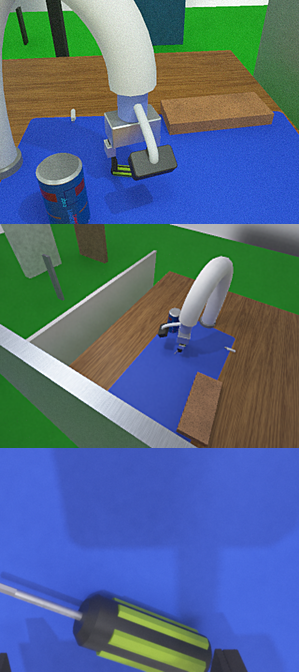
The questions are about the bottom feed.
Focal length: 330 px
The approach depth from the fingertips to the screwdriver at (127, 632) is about 1.2 centimetres.
